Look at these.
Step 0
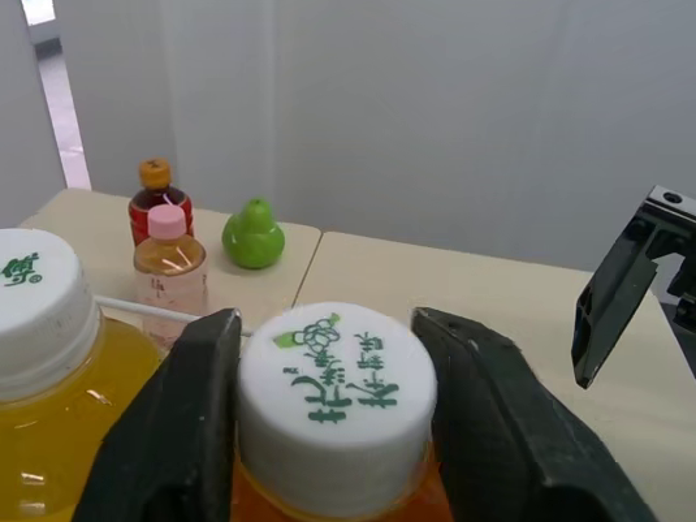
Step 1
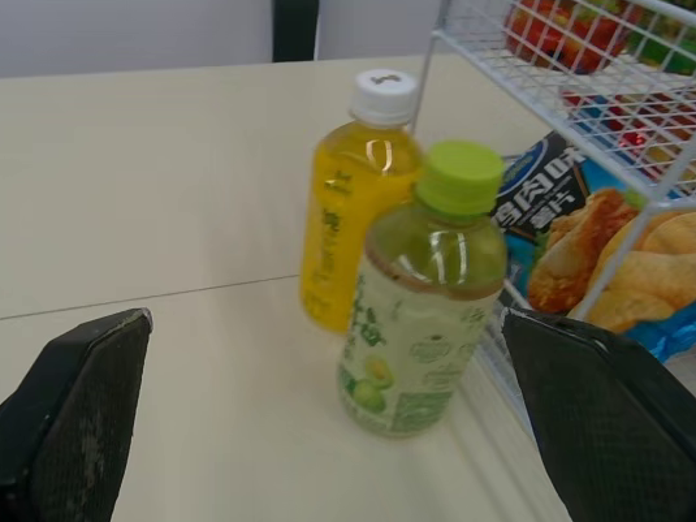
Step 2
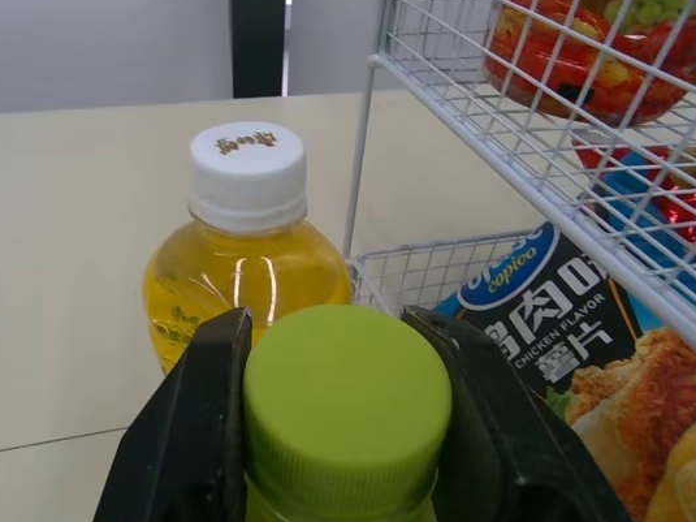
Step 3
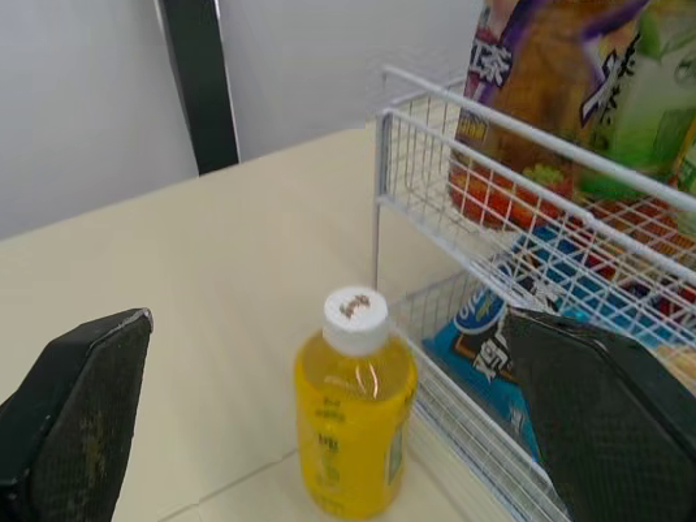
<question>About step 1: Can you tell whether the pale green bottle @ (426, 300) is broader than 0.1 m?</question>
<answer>No</answer>
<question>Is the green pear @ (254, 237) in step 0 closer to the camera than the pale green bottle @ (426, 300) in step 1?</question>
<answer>No</answer>
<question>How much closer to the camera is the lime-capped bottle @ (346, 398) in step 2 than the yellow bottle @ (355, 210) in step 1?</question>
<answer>0.194 m</answer>
